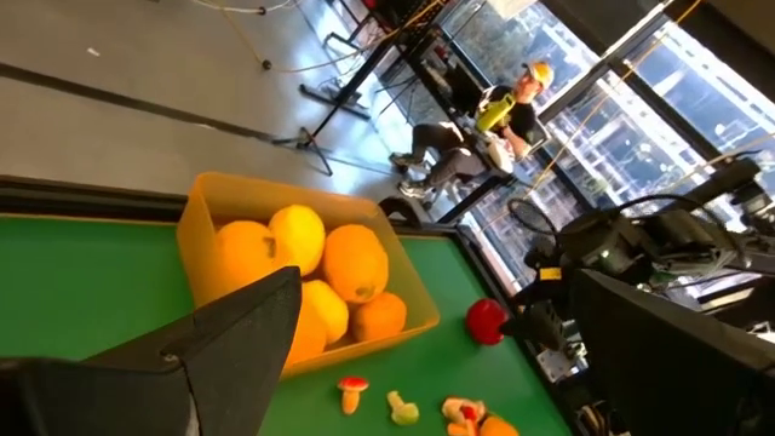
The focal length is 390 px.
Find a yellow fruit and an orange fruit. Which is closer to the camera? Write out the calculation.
Yellow fruit: at (297, 228), depth ~ 39.7 cm
Orange fruit: at (254, 256), depth ~ 32.7 cm
Compare the depths: 32.7 < 39.7
Closer: orange fruit
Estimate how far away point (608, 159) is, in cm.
287.9
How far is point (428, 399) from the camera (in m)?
0.460
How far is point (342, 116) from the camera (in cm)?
289.8
